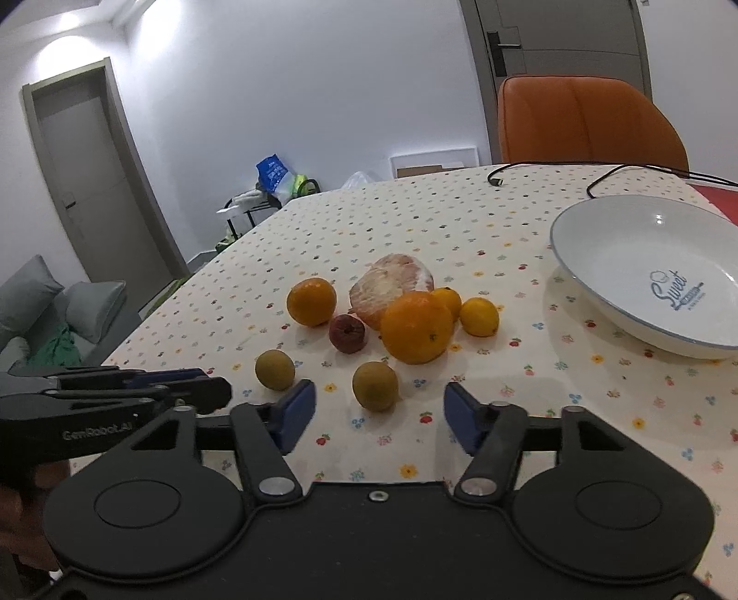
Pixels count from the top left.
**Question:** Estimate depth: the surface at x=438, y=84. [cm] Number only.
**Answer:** 139.4

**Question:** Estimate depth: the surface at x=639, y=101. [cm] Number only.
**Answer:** 48.3

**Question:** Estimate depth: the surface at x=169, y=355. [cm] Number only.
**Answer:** 28.7

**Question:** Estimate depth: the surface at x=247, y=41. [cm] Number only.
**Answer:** 144.7

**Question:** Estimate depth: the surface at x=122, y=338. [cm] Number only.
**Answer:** 125.0

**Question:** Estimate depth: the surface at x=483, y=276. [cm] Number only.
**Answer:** 26.8

